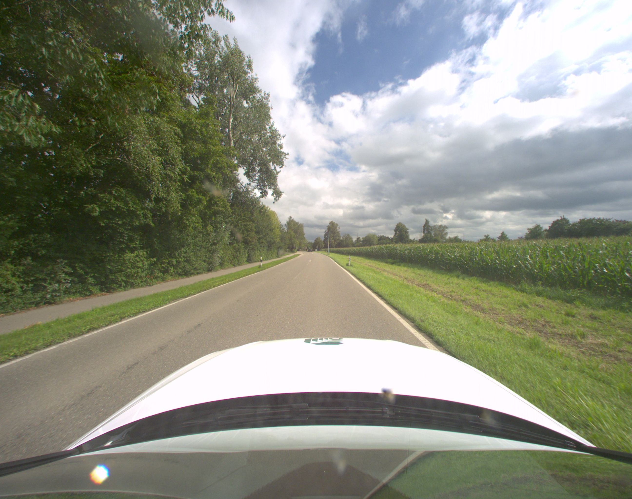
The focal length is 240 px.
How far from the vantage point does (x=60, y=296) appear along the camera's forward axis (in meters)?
8.96

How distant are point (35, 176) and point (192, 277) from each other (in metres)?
11.0

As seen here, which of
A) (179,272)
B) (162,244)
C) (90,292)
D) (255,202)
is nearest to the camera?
(90,292)

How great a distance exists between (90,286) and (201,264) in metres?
8.90

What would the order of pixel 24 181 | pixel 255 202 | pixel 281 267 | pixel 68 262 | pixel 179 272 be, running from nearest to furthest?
pixel 24 181
pixel 68 262
pixel 179 272
pixel 281 267
pixel 255 202

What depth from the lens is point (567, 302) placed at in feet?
22.7

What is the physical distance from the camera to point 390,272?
1622 centimetres

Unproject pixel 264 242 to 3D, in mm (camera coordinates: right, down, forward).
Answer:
(-9108, -934, 38431)

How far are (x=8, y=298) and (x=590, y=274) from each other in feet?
60.8

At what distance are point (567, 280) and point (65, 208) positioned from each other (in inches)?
771

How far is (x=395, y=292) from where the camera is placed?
7928mm

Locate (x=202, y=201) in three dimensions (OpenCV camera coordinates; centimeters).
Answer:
(-645, -249, 1288)

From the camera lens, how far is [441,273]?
48.8 ft

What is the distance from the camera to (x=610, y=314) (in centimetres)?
576

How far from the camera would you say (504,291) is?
8.73m

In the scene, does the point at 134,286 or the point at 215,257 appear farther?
the point at 215,257

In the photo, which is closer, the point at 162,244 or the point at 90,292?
the point at 90,292

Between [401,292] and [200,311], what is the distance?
6.13 metres

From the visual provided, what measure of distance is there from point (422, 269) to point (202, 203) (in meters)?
16.0

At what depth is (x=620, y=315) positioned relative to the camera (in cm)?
549

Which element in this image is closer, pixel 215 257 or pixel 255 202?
pixel 215 257

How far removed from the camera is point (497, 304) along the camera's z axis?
7.00m

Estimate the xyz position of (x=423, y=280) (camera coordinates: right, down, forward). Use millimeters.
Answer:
(5233, 1610, 11976)
